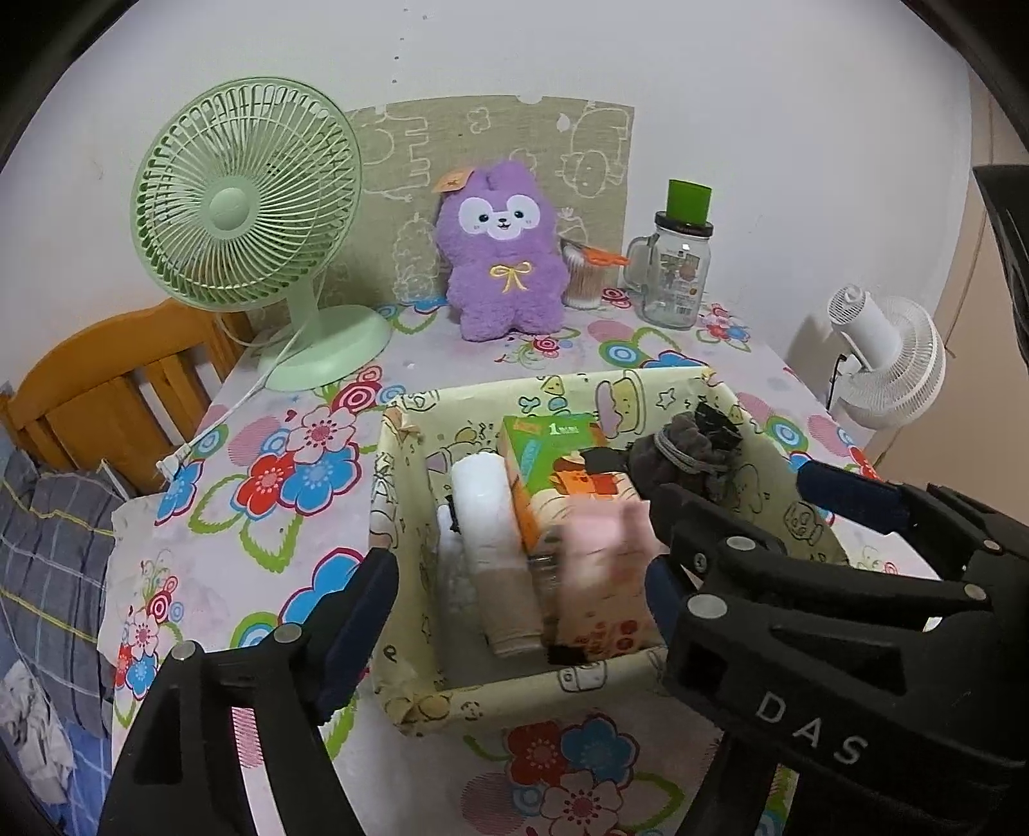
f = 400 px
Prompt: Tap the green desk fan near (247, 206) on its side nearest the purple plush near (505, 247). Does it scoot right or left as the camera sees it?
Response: left

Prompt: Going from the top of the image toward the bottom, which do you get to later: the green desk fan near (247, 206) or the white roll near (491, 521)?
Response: the white roll

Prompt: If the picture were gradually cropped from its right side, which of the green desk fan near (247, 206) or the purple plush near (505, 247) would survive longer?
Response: the green desk fan

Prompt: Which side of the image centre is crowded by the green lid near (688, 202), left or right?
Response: right

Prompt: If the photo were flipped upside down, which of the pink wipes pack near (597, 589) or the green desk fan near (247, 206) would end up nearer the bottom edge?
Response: the green desk fan

